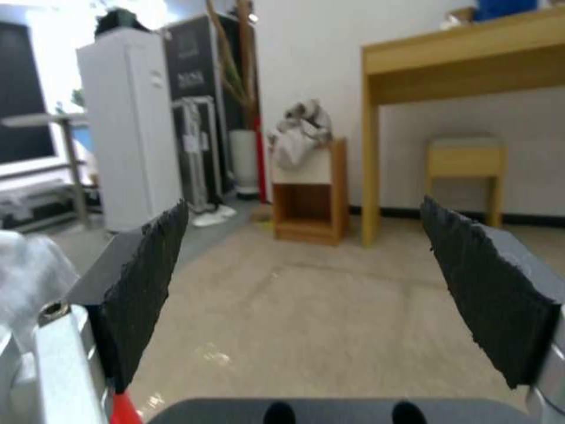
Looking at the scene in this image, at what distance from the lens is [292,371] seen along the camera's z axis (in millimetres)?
894

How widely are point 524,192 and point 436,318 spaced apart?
1062 mm

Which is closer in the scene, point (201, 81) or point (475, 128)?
point (475, 128)

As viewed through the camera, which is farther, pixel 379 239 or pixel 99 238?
pixel 99 238

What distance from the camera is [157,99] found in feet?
6.413

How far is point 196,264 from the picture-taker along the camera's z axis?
1.658 meters

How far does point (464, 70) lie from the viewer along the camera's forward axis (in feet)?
4.967

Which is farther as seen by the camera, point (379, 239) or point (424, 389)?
point (379, 239)

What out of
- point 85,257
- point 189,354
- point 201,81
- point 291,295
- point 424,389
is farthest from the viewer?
point 201,81

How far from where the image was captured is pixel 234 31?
300.7cm

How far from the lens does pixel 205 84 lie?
2891 millimetres

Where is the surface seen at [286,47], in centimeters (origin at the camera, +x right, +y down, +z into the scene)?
(2.5, -92.5, 215.0)

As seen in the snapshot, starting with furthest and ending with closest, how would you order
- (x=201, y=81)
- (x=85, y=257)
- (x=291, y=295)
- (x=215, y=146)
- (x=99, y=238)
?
(x=201, y=81) → (x=215, y=146) → (x=99, y=238) → (x=85, y=257) → (x=291, y=295)

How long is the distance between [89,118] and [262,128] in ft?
4.075

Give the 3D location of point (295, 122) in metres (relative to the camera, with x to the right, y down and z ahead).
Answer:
(0.075, -0.397, 1.698)

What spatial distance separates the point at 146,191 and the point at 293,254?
1.064m

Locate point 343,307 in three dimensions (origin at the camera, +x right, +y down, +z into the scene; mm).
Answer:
(241, 287, 1144)

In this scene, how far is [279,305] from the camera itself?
3.964 ft

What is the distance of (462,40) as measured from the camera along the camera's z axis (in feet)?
4.251

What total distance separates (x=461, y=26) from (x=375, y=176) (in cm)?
68.3

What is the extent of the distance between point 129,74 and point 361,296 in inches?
65.99

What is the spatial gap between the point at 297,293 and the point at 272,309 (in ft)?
0.463

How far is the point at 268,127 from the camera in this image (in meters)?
2.341
